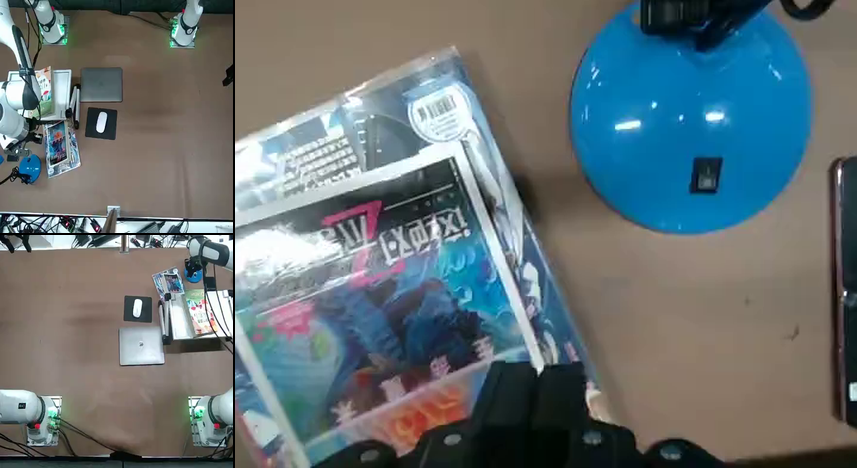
Determine the distance from the spot at 776,405 to the glossy blue leaflet at 384,299. (in inches) A rough figure will do. Tell me briefly.
~10 inches

Work out how far the glossy blue leaflet at 384,299 is from the camera's viewpoint. (in inches) A rough figure will do. Tell me briefly.
10 inches.

What's the distance from my viewpoint to the spot at 749,332 in inches? A rough figure will do. Answer in a sentence.
It's 11 inches away.

Tell me how far into the scene the spot at 758,162 sits, measured from the camera. (in inches) A rough figure will do. Tell me briefly.
Roughly 10 inches from the viewpoint.

At what distance from the camera does the spot at 826,169 appear in inches? A rough figure will do. Tell me briefly.
Roughly 11 inches from the viewpoint.

